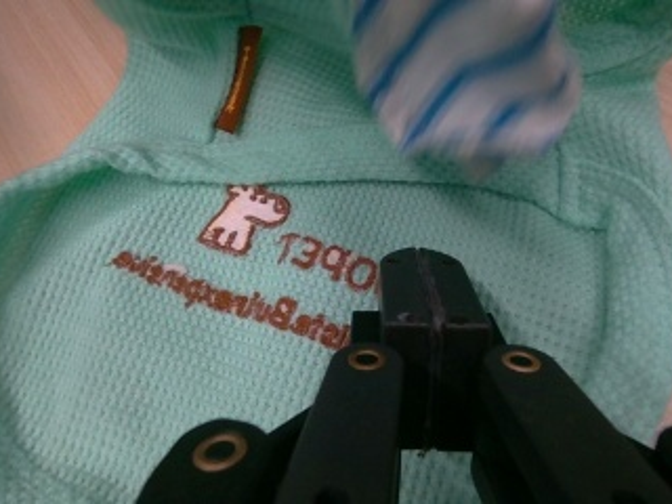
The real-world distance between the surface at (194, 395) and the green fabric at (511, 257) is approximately 7.6 cm.
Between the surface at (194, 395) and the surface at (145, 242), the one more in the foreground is the surface at (194, 395).
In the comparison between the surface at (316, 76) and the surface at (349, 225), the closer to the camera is the surface at (349, 225).
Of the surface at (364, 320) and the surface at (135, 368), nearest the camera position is the surface at (364, 320).
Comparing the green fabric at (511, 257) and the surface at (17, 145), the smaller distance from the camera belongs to the green fabric at (511, 257).
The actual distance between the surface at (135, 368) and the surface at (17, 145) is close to 9.7 cm.
